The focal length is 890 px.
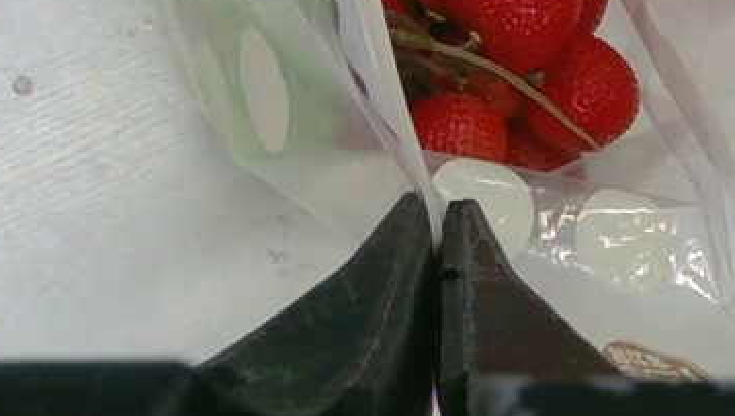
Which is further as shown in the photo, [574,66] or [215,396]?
[574,66]

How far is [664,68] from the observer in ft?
1.250

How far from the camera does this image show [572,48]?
27.8cm

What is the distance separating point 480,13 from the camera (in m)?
0.271

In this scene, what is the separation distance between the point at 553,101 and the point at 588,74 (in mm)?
14

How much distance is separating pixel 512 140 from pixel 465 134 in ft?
0.084

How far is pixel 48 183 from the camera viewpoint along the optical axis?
1.073 ft

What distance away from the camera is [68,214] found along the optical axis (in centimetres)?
32.8

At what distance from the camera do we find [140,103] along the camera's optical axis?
0.334m

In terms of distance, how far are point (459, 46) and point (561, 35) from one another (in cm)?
3.5

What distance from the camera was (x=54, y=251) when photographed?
0.327m

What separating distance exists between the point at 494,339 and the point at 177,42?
0.889 ft

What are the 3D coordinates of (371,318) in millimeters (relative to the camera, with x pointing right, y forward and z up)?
(1, 93, -11)

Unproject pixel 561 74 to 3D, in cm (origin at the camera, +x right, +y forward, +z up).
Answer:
(6.4, 28.1, 4.3)

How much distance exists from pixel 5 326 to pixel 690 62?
0.959 ft

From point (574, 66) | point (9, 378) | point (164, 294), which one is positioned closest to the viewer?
point (9, 378)

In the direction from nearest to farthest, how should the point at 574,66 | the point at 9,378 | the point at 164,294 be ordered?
1. the point at 9,378
2. the point at 574,66
3. the point at 164,294

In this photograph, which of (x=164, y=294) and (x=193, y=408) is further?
(x=164, y=294)

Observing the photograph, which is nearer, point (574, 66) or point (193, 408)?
point (193, 408)

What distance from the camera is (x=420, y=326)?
11.0 centimetres

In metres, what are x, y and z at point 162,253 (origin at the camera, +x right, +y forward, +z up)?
(-0.073, 0.335, -0.015)

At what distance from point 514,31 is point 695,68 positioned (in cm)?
15.0

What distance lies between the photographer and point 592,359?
0.263ft
